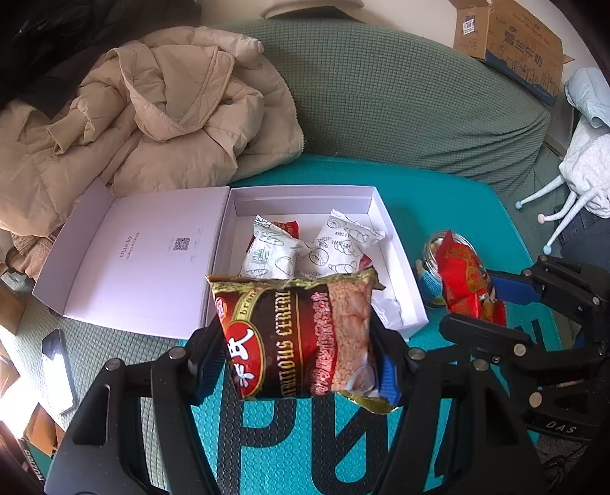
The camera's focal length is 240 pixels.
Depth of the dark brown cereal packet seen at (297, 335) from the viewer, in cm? 7.1 cm
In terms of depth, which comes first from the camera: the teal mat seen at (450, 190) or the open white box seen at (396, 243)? The open white box
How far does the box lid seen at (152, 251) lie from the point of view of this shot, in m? 0.241 m
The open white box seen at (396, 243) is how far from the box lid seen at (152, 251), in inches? 11.7 in
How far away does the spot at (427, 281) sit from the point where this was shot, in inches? 9.5 in
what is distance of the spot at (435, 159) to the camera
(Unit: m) 0.475 m
